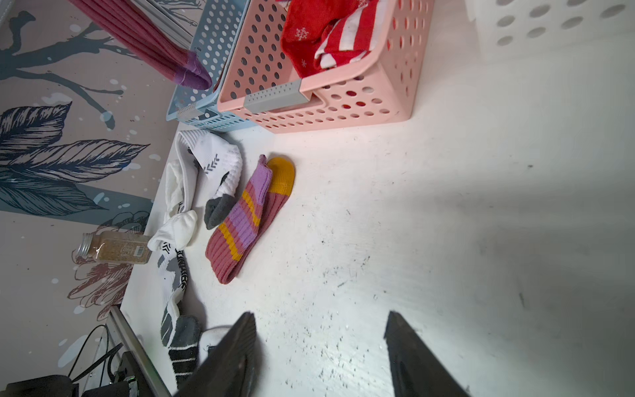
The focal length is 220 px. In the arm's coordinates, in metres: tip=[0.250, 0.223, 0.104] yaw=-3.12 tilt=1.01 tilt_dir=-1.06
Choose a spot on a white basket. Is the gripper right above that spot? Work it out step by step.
White basket: pixel (521, 28)
Where the gripper would land: (396, 311)
Error right in the image ≈ 0.108 m
Error up in the image ≈ 0.154 m
Image right, in the arm's axes = (cos(yaw), sin(yaw)) = (cos(-3.12), sin(-3.12)) = (-1.000, -0.022)
Image up, in the arm's axes = (-sin(yaw), cos(yaw)) = (0.022, -1.000)
Move = error right × image right + error up × image up = 0.108 × (-1.000, -0.022) + 0.154 × (0.022, -1.000) = (-0.105, -0.156) m
New position = tip + move = (0.250, 0.223) + (-0.105, -0.156) = (0.145, 0.067) m
Length of the move = √((-0.105)² + (-0.156)²) = 0.188 m
Lined up (within 0.02 m)? 0.188 ≥ 0.02, so no
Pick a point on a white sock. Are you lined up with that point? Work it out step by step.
White sock: pixel (217, 154)
Where the gripper would land: (396, 311)
Error right in the image ≈ -0.274 m
Error up in the image ≈ 0.214 m
Image right, in the arm's axes = (cos(yaw), sin(yaw)) = (cos(-3.12), sin(-3.12)) = (-1.000, -0.022)
Image up, in the arm's axes = (-sin(yaw), cos(yaw)) = (0.022, -1.000)
Move = error right × image right + error up × image up = -0.274 × (-1.000, -0.022) + 0.214 × (0.022, -1.000) = (0.279, -0.208) m
New position = tip + move = (0.250, 0.223) + (0.279, -0.208) = (0.529, 0.015) m
Length of the move = √(0.279² + (-0.208)²) = 0.348 m
Lined up (within 0.02 m)? 0.348 ≥ 0.02, so no
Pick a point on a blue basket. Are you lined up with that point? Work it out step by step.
Blue basket: pixel (192, 108)
Where the gripper would land: (396, 311)
Error right in the image ≈ -0.224 m
Error up in the image ≈ 0.232 m
Image right, in the arm's axes = (cos(yaw), sin(yaw)) = (cos(-3.12), sin(-3.12)) = (-1.000, -0.022)
Image up, in the arm's axes = (-sin(yaw), cos(yaw)) = (0.022, -1.000)
Move = error right × image right + error up × image up = -0.224 × (-1.000, -0.022) + 0.232 × (0.022, -1.000) = (0.229, -0.227) m
New position = tip + move = (0.250, 0.223) + (0.229, -0.227) = (0.479, -0.004) m
Length of the move = √(0.229² + (-0.227)²) = 0.322 m
Lined up (within 0.02 m)? 0.322 ≥ 0.02, so no
